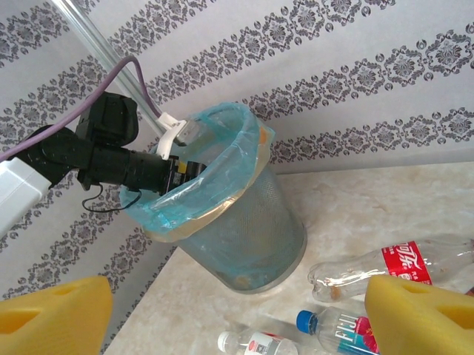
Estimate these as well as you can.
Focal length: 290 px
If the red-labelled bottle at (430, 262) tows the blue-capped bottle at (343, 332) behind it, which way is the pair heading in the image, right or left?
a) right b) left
a) right

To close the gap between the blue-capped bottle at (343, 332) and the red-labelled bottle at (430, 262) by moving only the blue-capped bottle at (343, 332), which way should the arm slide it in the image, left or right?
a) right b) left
a) right

